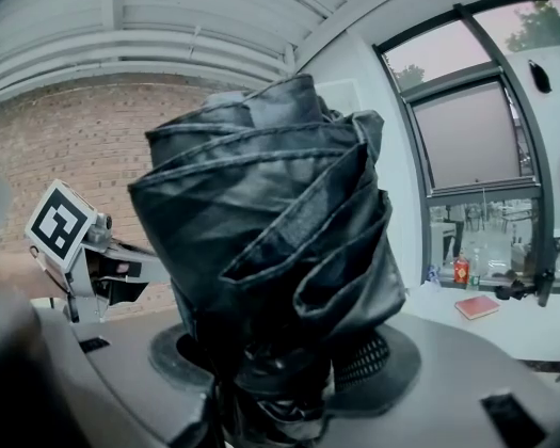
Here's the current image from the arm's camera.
Along the viewing direction, how far away is the surface at [218, 81]? A rough figure will do. Write numbers in words.

One hundred twenty-six centimetres

Judging from the image, how far is the surface at [404, 105] from the surface at [412, 124]? A rough figure will do. Write numbers in words.

Seventeen centimetres

Find the distance between the surface at [145, 166] and the surface at [218, 81]. A rough figure will do. Write numbers in words.

One hundred eleven centimetres

The surface at [415, 150] — depth? A rough figure will do. Write numbers in words.

Eighty-seven centimetres

How far into the scene is the surface at [412, 124], counting from the camera? A rough figure will do. Write numbers in words.

Eighty-eight centimetres

Is the surface at [145, 166] nearer to the camera than the surface at [404, 192], or the other way round?

The surface at [404, 192]

